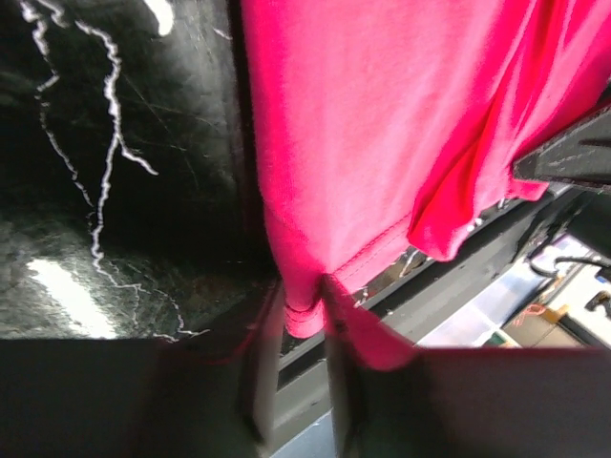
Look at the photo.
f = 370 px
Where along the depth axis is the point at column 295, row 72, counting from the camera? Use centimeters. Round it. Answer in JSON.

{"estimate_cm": 9}

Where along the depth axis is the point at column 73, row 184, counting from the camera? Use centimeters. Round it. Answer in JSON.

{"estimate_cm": 8}

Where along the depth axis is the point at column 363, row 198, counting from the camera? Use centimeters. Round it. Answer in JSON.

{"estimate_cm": 15}

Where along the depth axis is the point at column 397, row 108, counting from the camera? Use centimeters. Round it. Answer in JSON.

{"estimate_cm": 13}

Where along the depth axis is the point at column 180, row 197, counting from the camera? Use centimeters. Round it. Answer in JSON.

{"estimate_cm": 10}

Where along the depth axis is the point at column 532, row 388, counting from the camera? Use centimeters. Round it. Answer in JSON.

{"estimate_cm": 3}

